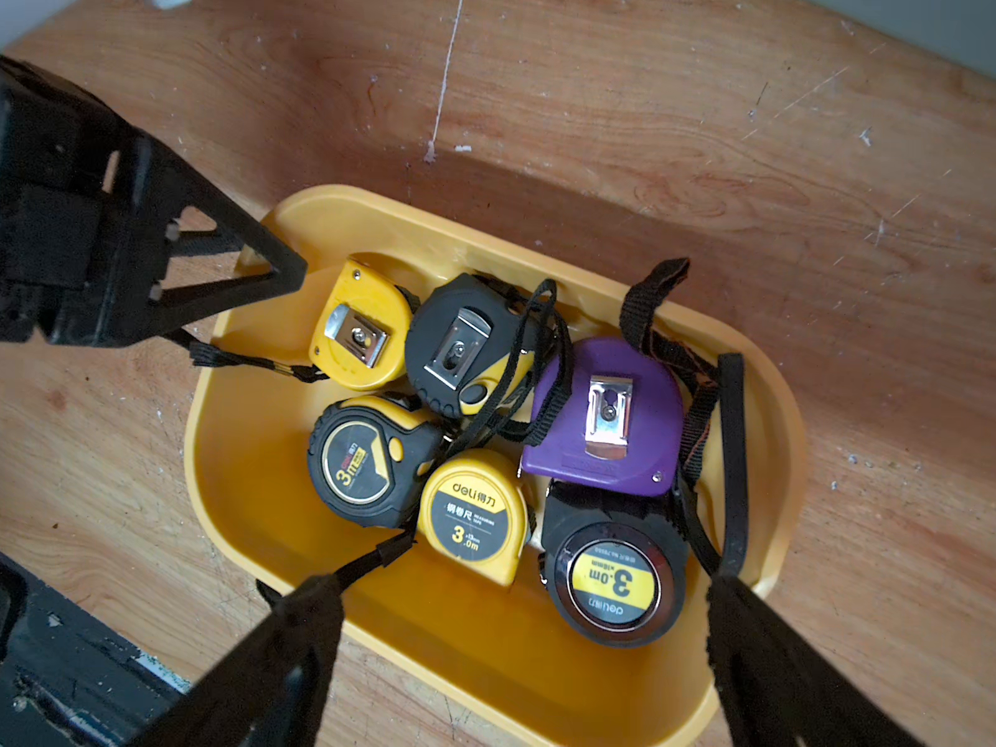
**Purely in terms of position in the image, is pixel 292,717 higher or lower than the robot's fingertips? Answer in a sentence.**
In the image, pixel 292,717 appears lower than the robot's fingertips.

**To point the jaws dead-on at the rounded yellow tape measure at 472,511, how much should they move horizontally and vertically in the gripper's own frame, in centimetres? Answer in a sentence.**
It's 2.8 cm left and 5.1 cm down in the gripper's frame.

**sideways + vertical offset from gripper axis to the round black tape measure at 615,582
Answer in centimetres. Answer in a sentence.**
To center the round black tape measure at 615,582 on the tool axis, the gripper moves 3.2 cm right and 5.7 cm down.

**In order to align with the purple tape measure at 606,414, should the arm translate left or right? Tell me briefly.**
Easy: right.

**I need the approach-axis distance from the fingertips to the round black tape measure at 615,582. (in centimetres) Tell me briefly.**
Roughly 4.9 cm ahead of the tips.

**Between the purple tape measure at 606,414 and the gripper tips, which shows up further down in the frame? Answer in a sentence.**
In the frame, the gripper tips appear further down.

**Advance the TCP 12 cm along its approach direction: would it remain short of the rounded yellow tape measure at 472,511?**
Nope

